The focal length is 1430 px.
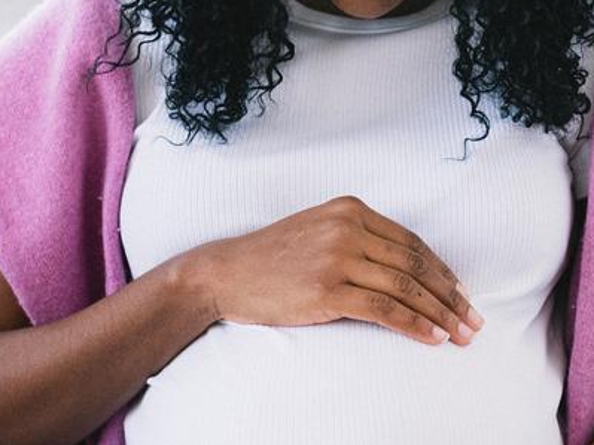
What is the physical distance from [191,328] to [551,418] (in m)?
0.30

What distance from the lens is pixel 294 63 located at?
3.79 feet

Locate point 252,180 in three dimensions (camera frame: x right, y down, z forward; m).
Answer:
(-0.03, -0.03, 1.12)

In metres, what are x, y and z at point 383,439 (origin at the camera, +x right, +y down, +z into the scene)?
(0.06, 0.15, 1.02)

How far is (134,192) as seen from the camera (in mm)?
1152

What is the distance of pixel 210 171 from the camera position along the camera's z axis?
3.67ft

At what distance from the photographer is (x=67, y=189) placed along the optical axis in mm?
1175

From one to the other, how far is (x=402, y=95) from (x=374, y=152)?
0.06m

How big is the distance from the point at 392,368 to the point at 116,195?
0.93ft

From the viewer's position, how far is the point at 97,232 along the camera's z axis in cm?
123

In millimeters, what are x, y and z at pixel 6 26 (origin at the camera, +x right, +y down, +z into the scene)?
(-325, -223, 1667)

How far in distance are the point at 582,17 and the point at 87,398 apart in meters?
0.49

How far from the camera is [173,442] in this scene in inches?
42.8

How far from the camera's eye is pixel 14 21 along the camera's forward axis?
1.67 metres

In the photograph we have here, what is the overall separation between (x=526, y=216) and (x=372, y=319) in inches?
6.3

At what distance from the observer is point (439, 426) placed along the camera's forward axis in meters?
1.03

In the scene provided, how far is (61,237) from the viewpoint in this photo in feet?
3.86

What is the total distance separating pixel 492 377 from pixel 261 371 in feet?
0.57
